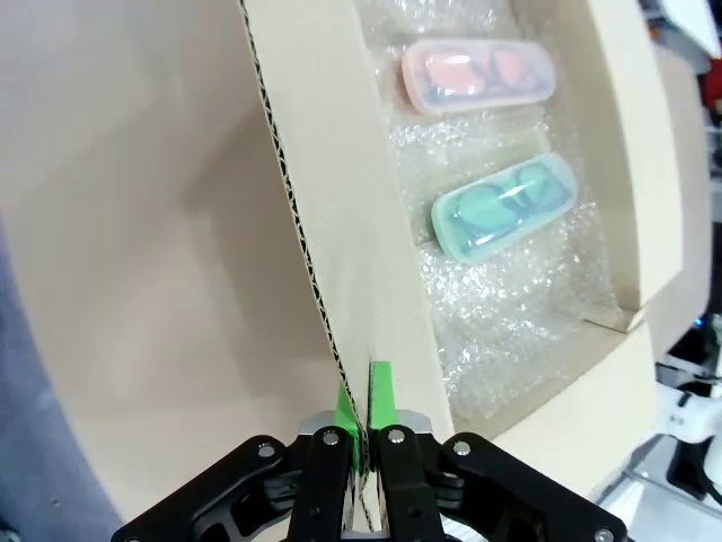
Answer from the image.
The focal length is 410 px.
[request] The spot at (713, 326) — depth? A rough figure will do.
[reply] 151 centimetres
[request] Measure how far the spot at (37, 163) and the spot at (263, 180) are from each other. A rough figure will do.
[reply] 16 centimetres
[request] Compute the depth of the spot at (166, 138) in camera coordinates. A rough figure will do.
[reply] 24 centimetres
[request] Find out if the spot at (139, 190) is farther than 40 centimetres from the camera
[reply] no
